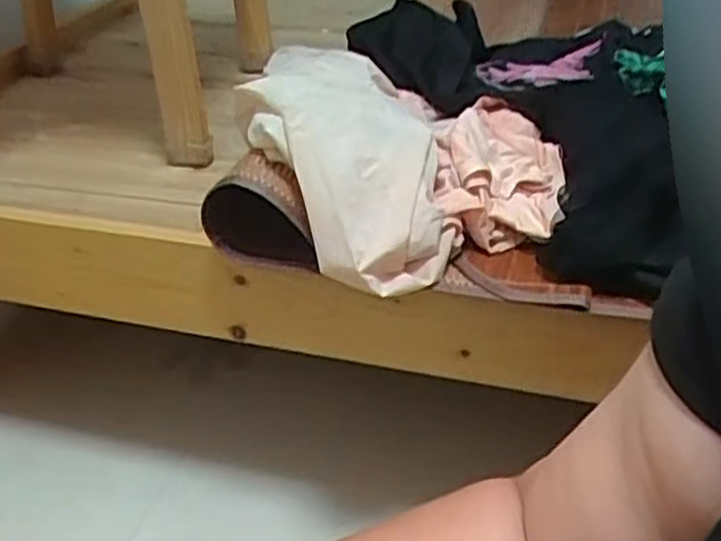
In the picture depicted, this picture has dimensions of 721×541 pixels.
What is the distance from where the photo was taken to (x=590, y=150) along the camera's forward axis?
2.479 feet

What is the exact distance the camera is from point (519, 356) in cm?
77.0

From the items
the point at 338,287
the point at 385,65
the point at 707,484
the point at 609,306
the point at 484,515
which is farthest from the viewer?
the point at 385,65

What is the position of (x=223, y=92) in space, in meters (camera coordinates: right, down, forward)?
(-0.240, -0.312, 1.332)

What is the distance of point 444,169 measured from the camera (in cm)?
81.8

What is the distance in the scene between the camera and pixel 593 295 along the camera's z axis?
695mm

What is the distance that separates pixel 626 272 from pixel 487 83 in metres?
0.424

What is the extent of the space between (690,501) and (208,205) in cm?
56.6

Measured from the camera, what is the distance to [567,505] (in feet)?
1.065

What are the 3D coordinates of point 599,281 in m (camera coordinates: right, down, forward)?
(0.215, 0.010, 0.684)

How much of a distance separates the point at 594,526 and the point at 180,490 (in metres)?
0.855

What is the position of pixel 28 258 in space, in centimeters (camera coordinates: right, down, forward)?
(-41.2, -1.5, 94.0)

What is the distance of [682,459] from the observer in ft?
0.887

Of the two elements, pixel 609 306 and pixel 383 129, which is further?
pixel 383 129

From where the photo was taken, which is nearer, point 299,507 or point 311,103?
point 311,103

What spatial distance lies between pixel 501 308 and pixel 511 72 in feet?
1.366

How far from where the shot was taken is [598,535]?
0.306 meters

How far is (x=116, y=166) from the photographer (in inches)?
41.44

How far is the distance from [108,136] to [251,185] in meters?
0.580

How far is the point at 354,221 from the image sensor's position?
0.706m

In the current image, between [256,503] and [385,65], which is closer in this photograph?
[385,65]

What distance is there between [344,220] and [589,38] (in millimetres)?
532

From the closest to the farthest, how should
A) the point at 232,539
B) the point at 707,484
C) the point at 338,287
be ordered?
the point at 707,484
the point at 338,287
the point at 232,539
